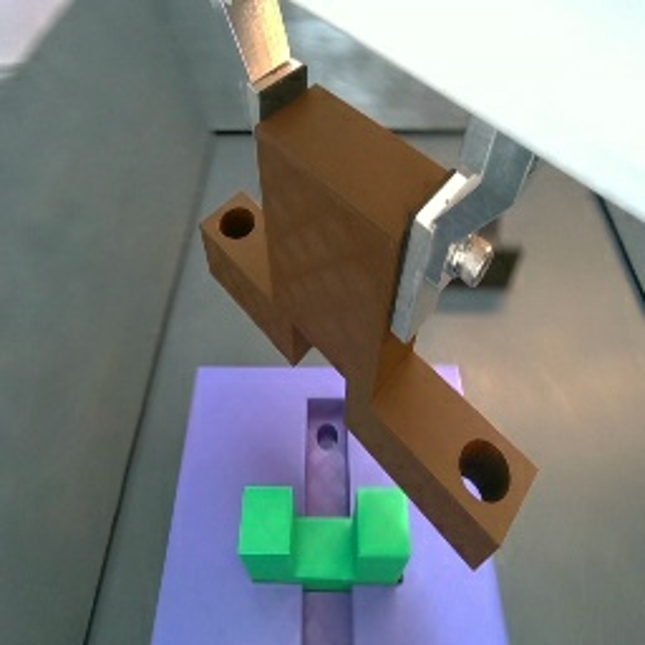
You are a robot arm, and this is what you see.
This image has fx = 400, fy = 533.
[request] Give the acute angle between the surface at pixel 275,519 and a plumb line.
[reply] 89 deg
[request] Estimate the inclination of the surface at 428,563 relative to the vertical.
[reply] 90 deg
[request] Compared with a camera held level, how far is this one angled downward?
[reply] 52 deg
